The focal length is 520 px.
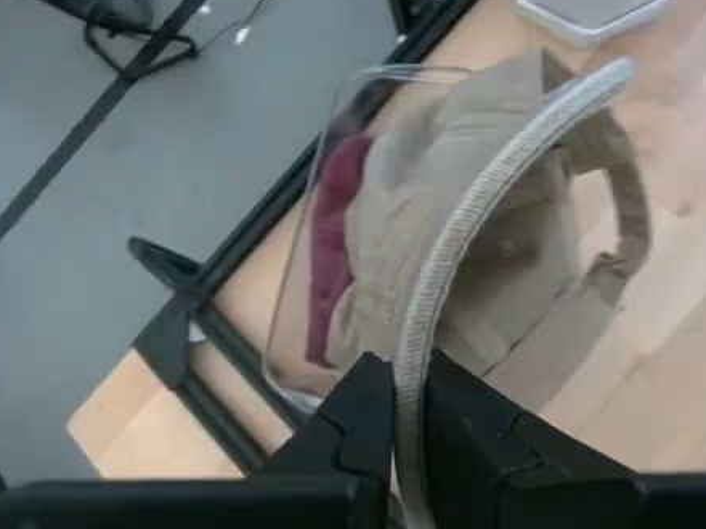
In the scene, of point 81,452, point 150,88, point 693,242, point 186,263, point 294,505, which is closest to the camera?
point 294,505

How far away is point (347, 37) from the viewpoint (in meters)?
1.454

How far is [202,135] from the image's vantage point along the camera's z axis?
1.497m

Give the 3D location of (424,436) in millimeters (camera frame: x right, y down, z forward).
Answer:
(12, 30, 90)

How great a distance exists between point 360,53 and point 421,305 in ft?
4.811

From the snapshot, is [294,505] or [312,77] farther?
[312,77]

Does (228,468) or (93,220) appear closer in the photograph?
(228,468)

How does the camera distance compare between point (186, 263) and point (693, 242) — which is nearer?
point (693, 242)

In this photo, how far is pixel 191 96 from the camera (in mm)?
1534

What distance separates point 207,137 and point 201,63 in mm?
246

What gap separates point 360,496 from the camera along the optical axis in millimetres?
36

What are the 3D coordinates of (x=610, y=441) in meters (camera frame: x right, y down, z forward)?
(0.193, 0.133, 0.388)

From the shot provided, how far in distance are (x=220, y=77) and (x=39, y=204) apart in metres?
0.683

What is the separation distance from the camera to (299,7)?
151.4 cm

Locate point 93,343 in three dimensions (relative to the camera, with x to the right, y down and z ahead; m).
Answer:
(-0.724, 0.222, 1.434)

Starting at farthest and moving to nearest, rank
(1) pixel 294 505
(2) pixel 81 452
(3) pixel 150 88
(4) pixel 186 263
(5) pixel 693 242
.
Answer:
(3) pixel 150 88
(2) pixel 81 452
(4) pixel 186 263
(5) pixel 693 242
(1) pixel 294 505

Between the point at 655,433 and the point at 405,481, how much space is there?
37.2 cm

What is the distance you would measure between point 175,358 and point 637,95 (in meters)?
0.453

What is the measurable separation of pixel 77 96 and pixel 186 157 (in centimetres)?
47.5

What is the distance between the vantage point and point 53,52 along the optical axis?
66.79 inches

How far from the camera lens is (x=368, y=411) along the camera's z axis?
0.075 meters

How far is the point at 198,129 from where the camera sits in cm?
150.6

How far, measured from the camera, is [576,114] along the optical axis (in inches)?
3.79
